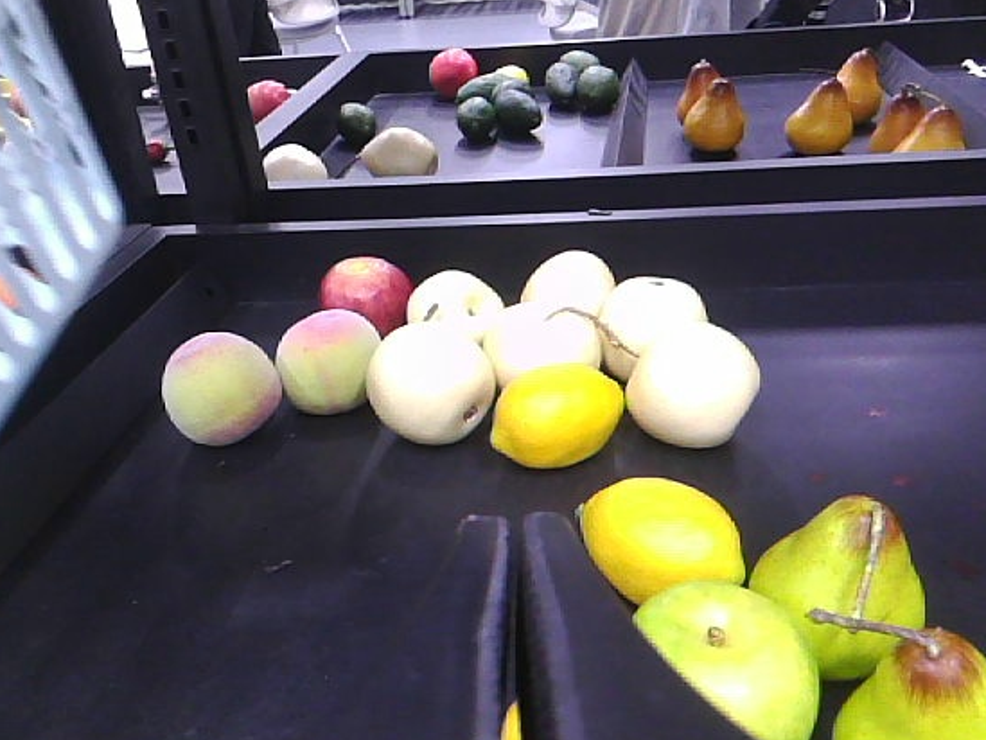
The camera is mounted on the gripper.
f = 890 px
If arms enter from the left and right edges of the photo and the nearer arm always does the grasp, should the right arm take the basket at column 31, row 221?
no
If one sentence says the basket at column 31, row 221 is not left of centre and another says the basket at column 31, row 221 is not right of centre, which sentence is correct, the first or the second?
the second
